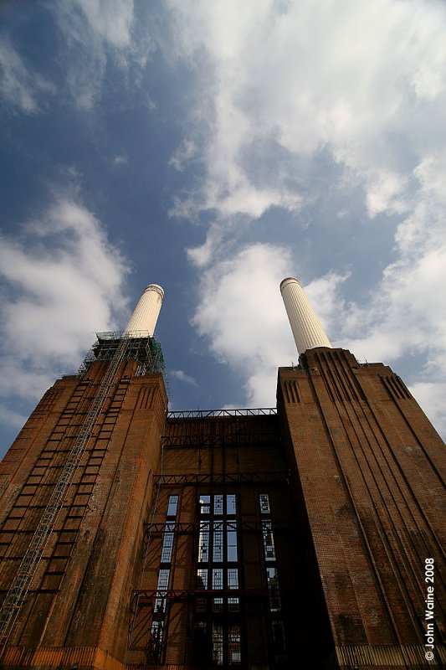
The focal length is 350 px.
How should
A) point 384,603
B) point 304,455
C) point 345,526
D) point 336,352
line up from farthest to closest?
1. point 336,352
2. point 304,455
3. point 345,526
4. point 384,603

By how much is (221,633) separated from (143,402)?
17.5 meters

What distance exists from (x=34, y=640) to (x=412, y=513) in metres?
22.2

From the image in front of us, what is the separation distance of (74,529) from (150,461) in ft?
26.9

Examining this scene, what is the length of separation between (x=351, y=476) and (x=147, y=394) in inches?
720

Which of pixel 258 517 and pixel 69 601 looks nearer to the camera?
pixel 69 601

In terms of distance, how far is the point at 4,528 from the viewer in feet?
73.0

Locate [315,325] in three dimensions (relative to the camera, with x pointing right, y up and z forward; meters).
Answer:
(11.22, 1.16, 42.22)

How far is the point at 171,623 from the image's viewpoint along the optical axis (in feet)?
76.3

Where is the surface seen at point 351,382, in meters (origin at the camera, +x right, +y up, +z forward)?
(11.83, -4.37, 32.28)

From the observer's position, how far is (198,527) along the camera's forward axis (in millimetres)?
27953

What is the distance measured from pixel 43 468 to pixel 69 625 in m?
11.0

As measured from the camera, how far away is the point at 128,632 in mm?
21891

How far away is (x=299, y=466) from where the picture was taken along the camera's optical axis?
25422mm

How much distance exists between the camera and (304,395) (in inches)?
1237

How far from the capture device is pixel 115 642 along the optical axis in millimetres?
19406

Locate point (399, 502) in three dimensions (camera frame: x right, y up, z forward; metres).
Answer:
(11.53, -10.95, 22.81)

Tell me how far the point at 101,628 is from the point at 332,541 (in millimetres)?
13353

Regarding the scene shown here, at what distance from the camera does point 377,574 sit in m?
19.4

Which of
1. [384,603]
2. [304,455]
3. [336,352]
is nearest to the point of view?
[384,603]

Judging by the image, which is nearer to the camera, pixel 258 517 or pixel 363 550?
pixel 363 550

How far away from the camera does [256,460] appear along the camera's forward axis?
108ft
